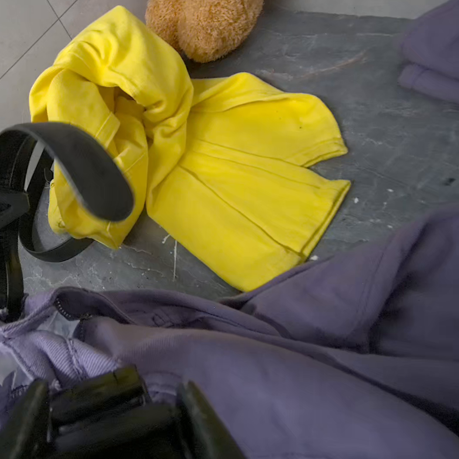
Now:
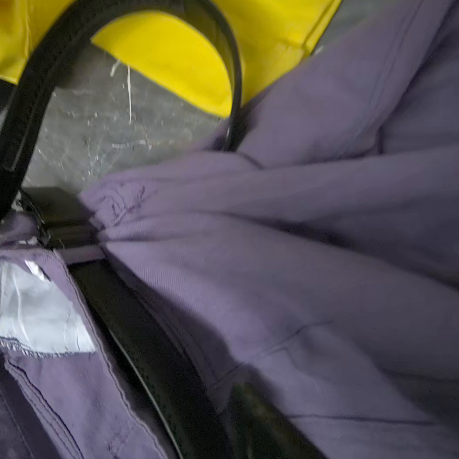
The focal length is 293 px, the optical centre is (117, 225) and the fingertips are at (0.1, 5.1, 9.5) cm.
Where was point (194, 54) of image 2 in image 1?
[223, 243]
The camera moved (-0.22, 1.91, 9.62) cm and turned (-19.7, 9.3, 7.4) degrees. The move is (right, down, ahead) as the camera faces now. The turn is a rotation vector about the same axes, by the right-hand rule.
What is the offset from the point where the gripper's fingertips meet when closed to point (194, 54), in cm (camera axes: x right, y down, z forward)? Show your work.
In image 1: (223, 243)
Lens distortion: small, but non-square pixels can throw off triangulation
Estimated depth ~ 23.5 cm
Right of the camera ~ 6.2 cm
Down from the camera ~ -12.8 cm
Offset = (right, down, depth) - fingertips = (6.2, -12.8, 23.5) - (0.1, 5.1, 9.5) = (6.1, -17.9, 14.0) cm
Between the fingers? no
